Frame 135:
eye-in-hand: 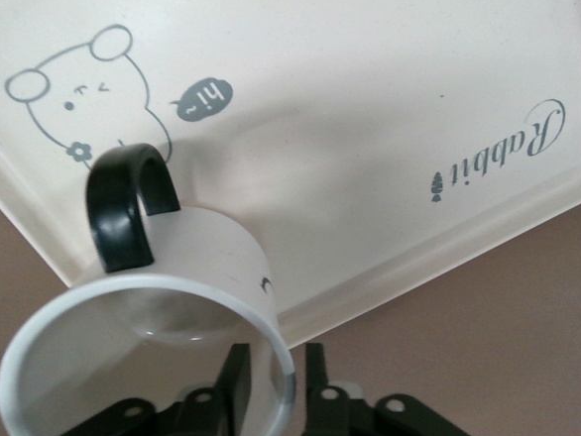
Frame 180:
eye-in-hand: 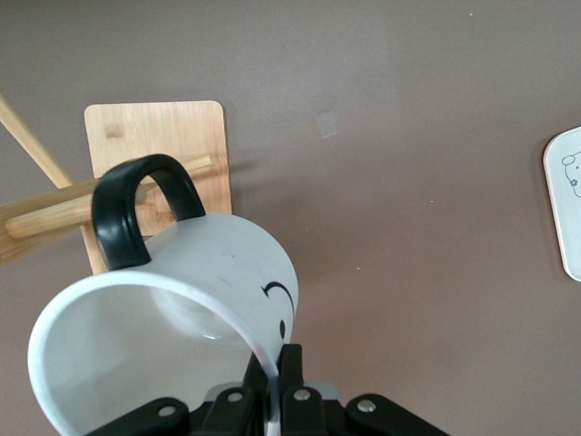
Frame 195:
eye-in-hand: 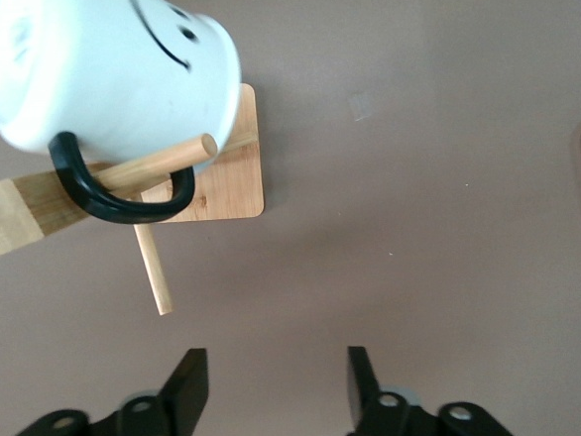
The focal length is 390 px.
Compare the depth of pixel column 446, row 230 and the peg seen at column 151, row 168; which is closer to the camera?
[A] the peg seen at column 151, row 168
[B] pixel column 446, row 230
A
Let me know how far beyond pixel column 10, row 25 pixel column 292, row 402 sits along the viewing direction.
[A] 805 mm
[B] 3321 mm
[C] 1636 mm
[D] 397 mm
D
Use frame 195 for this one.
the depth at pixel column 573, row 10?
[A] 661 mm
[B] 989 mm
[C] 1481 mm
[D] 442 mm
D
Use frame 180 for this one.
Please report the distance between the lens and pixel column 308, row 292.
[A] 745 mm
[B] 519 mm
B
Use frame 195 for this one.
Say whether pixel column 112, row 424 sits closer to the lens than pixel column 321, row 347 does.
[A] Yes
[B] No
A
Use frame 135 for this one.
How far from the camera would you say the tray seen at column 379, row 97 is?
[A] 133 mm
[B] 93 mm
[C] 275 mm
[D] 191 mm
D
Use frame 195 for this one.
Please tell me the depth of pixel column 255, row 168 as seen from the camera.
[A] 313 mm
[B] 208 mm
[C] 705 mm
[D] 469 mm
D
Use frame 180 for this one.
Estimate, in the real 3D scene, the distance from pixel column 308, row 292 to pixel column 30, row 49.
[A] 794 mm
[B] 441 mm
B
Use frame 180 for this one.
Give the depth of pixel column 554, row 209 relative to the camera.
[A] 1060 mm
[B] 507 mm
B
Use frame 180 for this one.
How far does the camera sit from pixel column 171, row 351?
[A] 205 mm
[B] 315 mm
A
